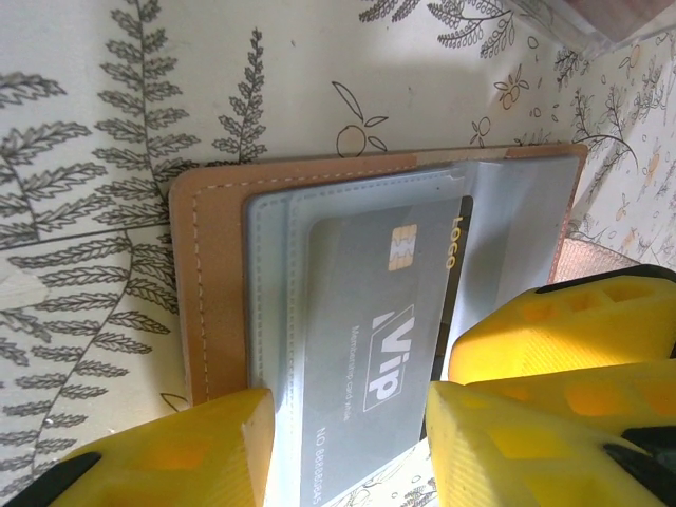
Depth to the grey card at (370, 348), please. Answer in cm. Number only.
11.0
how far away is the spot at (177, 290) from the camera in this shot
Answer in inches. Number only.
3.0
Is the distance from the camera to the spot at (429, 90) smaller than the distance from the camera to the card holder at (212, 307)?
Nope
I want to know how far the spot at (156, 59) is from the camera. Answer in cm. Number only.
6.4
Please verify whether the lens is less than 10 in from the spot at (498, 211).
Yep
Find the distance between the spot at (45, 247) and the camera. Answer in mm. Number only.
63
